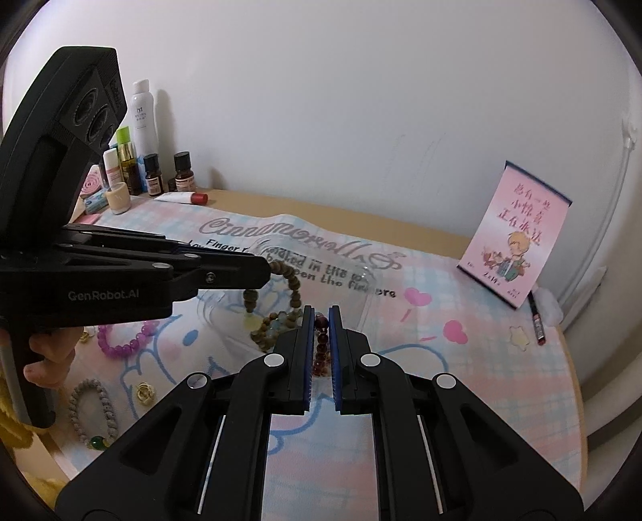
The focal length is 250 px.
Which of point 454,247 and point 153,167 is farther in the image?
point 153,167

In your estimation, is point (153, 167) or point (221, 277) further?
point (153, 167)

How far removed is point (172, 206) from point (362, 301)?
13.75 inches

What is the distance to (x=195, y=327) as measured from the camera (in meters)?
0.200

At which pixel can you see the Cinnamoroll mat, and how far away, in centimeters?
[491, 374], 17.5 centimeters

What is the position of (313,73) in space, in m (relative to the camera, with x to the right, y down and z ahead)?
(-0.009, -0.271, 0.298)

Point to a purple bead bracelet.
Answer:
(120,341)

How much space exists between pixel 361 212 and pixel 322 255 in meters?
0.143

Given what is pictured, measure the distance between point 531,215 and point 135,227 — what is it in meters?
0.555

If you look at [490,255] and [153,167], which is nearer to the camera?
[490,255]

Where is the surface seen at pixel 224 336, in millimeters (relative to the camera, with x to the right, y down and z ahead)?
(-82, 71, 193)

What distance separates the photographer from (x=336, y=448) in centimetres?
13.3

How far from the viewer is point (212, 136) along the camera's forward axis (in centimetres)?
39.1

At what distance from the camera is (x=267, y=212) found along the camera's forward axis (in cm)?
37.8

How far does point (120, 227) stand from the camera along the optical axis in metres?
0.310

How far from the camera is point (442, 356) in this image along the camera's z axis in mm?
193

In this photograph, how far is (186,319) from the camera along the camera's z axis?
20.7cm

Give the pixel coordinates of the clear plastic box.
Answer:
(281, 257)

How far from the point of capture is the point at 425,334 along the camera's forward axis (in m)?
0.215

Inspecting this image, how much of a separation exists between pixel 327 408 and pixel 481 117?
1.362 feet
